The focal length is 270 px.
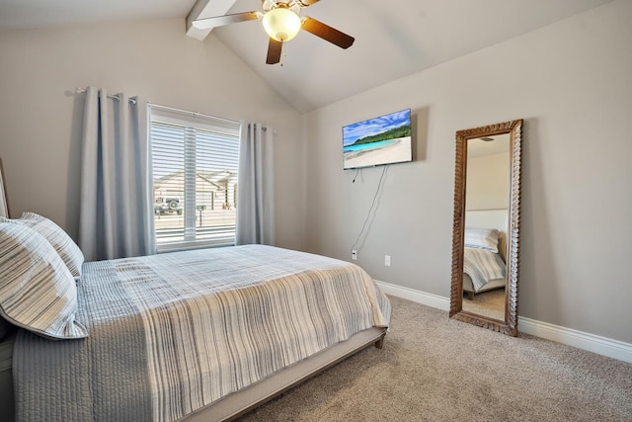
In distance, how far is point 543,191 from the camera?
217 centimetres

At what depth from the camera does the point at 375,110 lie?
10.8 feet

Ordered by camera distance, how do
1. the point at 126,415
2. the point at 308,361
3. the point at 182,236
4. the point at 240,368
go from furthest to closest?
the point at 182,236, the point at 308,361, the point at 240,368, the point at 126,415

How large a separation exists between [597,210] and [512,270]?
27.9 inches

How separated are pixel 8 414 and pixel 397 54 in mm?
3450

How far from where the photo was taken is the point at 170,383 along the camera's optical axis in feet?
3.43

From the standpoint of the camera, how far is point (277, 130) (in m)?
3.91

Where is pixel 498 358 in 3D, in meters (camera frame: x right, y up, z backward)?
(1.26, -1.02, -1.89)

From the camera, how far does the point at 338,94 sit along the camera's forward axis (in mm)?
3584

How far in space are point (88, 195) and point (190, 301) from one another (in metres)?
1.89

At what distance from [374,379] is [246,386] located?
803mm

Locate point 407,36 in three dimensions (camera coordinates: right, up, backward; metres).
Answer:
(0.86, 1.64, -2.56)

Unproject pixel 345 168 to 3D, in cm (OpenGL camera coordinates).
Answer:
(38, 55, -355)

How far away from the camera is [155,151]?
117 inches

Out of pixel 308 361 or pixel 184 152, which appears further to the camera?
pixel 184 152

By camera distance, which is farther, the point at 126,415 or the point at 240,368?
the point at 240,368

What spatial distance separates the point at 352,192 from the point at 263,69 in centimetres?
197

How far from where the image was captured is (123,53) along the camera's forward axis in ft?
8.74

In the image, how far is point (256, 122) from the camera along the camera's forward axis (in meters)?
3.65

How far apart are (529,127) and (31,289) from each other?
317cm

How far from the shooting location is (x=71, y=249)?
66.7 inches

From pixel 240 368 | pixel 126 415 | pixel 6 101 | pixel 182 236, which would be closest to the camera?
pixel 126 415
